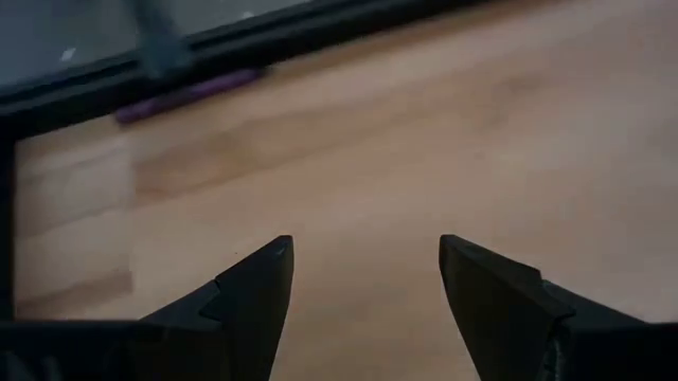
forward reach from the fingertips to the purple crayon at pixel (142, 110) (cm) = 10.2
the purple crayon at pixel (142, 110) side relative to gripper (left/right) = left
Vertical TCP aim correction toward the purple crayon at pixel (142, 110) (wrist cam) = up
